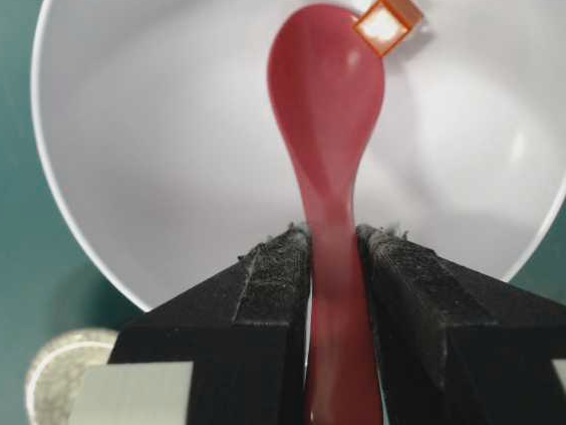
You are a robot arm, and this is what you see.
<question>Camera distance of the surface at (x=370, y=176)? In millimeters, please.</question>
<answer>Estimated at 244 mm.</answer>
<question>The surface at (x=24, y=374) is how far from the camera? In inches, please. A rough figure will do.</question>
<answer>Approximately 12 in.</answer>
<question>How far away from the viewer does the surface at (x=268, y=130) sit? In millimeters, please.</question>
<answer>Estimated at 246 mm.</answer>
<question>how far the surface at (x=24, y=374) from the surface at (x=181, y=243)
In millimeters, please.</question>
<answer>About 124 mm apart.</answer>
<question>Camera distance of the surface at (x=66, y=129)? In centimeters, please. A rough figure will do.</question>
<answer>Somewhere near 20 cm.</answer>
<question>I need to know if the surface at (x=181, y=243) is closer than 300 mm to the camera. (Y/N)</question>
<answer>Y</answer>
